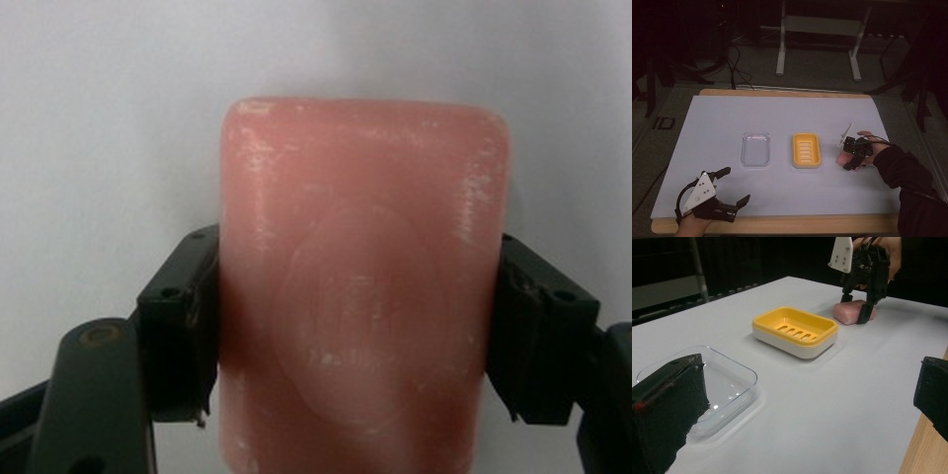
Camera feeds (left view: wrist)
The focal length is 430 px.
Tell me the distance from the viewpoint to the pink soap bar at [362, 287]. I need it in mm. 67mm
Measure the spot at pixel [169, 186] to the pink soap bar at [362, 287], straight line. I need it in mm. 59mm
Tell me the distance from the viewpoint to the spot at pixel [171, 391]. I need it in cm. 6.8cm
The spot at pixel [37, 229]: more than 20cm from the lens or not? no
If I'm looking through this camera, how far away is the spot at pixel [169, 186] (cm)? 10.3cm
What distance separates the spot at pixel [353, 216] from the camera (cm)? 6.6cm
